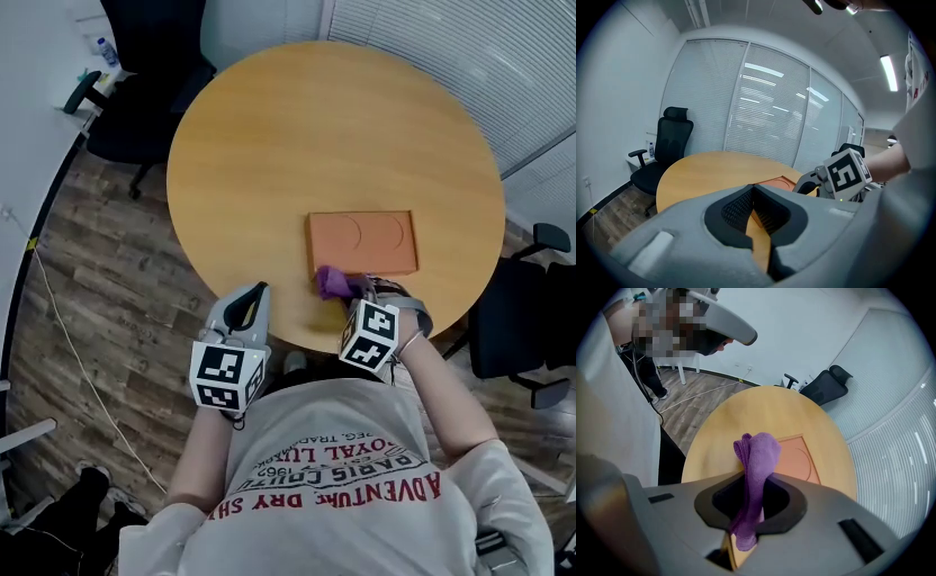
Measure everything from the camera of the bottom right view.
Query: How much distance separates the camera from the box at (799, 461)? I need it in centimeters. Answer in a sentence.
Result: The box at (799, 461) appears at a camera distance of 18.7 centimeters.
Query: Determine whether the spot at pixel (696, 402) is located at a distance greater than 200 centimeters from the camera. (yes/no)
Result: No
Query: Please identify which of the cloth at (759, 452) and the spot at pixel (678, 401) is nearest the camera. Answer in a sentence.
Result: Of the two, the cloth at (759, 452) and the spot at pixel (678, 401), the one nearest the camera is the cloth at (759, 452).
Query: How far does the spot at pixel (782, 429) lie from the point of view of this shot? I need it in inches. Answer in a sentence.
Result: The spot at pixel (782, 429) appears at a camera distance of 12.5 inches.
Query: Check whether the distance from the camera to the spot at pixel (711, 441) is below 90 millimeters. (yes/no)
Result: No
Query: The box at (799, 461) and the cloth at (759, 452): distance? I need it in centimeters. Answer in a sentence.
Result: The Euclidean distance from the box at (799, 461) to the cloth at (759, 452) measures 14.4 centimeters.
